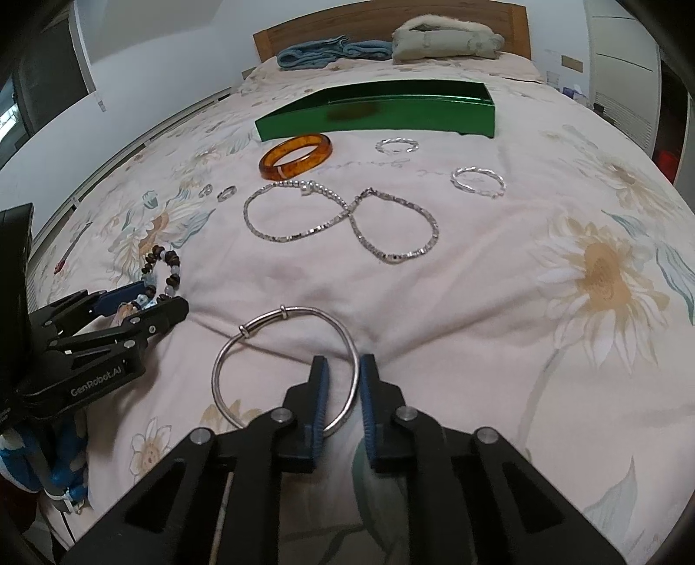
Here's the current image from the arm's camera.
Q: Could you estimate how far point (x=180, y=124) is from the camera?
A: 56.0 in
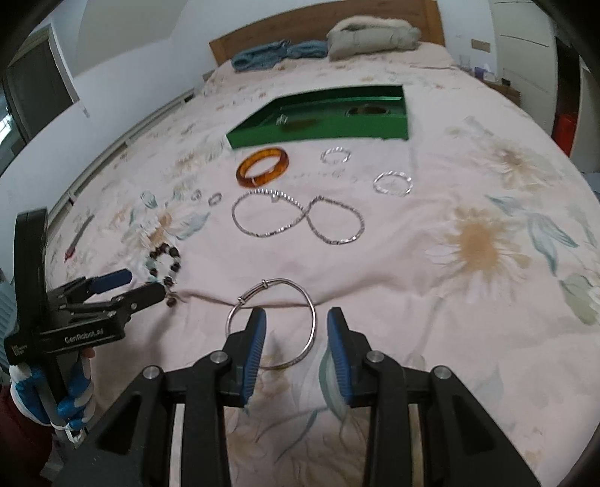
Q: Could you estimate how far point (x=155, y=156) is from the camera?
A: 22.9 in
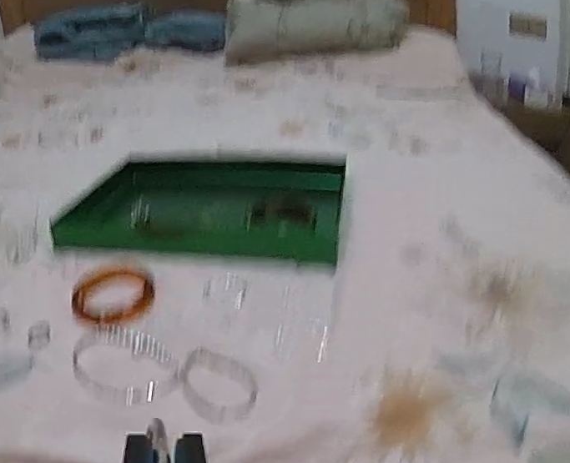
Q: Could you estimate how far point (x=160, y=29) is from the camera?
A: 62.8 in
